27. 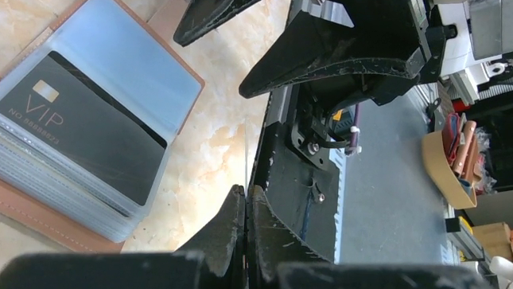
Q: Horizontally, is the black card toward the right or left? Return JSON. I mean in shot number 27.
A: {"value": "left"}
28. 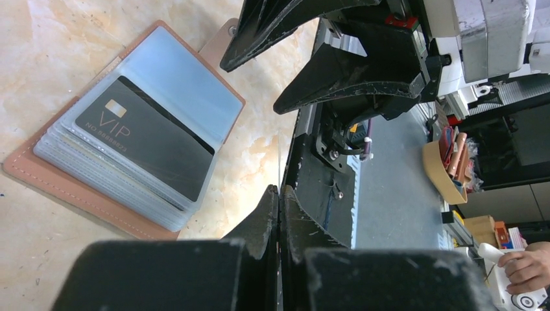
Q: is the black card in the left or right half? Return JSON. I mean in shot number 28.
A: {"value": "left"}
